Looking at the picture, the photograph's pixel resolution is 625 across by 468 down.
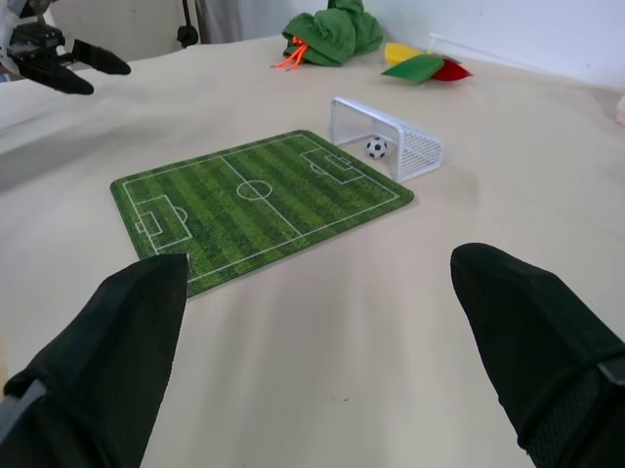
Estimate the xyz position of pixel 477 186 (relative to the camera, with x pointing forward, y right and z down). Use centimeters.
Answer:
(36.5, 16.3, -4.3)

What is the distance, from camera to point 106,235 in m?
0.32

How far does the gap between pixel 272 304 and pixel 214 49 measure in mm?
798

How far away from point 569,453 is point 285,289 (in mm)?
207

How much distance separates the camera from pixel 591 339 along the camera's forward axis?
6.1cm

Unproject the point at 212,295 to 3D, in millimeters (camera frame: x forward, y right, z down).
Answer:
(258, -64, 43)

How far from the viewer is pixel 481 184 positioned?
14.42 inches

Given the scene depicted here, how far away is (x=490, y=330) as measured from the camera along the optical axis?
0.274 feet

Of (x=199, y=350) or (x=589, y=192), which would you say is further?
(x=589, y=192)

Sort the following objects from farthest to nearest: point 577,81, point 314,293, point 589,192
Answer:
1. point 577,81
2. point 589,192
3. point 314,293

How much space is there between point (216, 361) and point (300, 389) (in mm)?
52

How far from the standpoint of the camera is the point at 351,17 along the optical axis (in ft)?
2.49

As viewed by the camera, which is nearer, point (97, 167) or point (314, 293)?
point (314, 293)

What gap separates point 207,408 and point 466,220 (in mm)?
244

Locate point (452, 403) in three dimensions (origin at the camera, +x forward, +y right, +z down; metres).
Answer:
(0.193, 0.075, 0.088)

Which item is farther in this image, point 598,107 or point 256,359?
point 598,107

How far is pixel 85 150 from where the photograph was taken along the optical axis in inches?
17.71

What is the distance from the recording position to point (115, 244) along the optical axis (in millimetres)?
307

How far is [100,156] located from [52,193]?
0.261 ft

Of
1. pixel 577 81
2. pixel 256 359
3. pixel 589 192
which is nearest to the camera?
pixel 256 359

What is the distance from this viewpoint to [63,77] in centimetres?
45.3

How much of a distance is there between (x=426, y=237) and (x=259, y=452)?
199 mm

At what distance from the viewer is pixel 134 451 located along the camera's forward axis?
0.07 m
